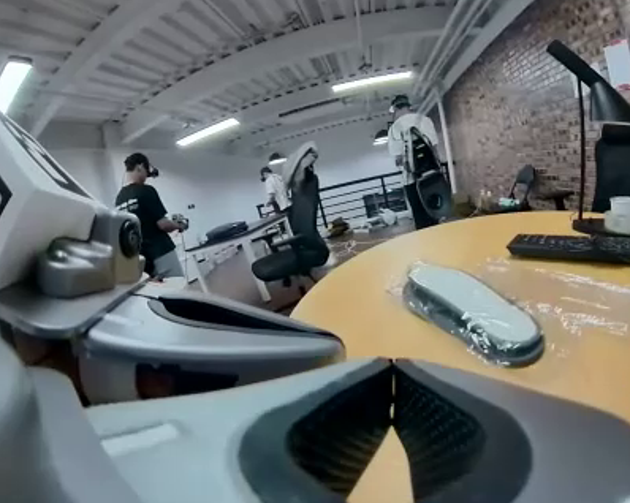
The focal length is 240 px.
Estimate how far from the lens the spot at pixel (502, 358) is. Report lengths in centimeters. Leave out the unit. -> 20
Estimate how far from the lens the spot at pixel (600, 242) is. Report lengths in centimeters. Leave out the unit. -> 25
Estimate how far from the lens the spot at pixel (551, 339) is. Report lengths in centimeters. Leave out the unit. -> 19
Estimate how far from the lens the spot at pixel (337, 136) is. Report lengths in centimeters. Leave out the unit. -> 480
Estimate how far from the lens the spot at pixel (227, 144) is. Report lengths in centimeters. Leave out the unit. -> 559
Estimate how far from the lens the spot at pixel (480, 78) is. Report lengths in centimeters. Leave out the unit. -> 221
Please give distance of the spot at pixel (337, 136) from the spot at pixel (261, 37). Report lengths in centimeters. Leave out the unit. -> 267
i need the depth for the spot at pixel (261, 37)
Report lengths in centimeters. Leave out the unit. -> 243
